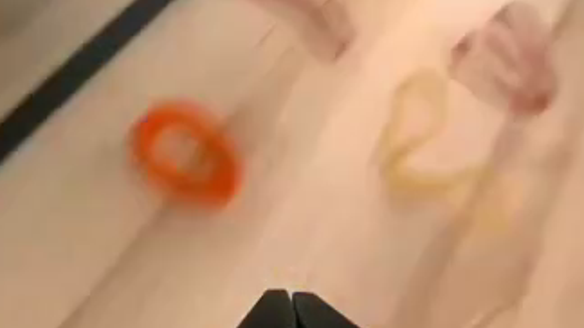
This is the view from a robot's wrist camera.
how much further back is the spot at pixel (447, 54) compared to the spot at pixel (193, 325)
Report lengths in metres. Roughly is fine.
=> 0.14 metres
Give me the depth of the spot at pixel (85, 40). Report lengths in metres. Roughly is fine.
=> 0.30 metres
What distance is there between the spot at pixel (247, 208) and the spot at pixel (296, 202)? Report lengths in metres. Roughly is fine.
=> 0.03 metres
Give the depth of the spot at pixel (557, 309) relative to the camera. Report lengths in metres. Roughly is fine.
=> 0.33 metres
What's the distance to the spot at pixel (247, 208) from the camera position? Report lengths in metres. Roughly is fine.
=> 0.29 metres
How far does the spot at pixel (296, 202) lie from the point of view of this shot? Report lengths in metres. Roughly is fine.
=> 0.30 metres
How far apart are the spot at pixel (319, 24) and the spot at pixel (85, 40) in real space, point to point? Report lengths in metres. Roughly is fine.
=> 0.14 metres
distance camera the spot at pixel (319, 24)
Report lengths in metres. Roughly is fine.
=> 0.37 metres
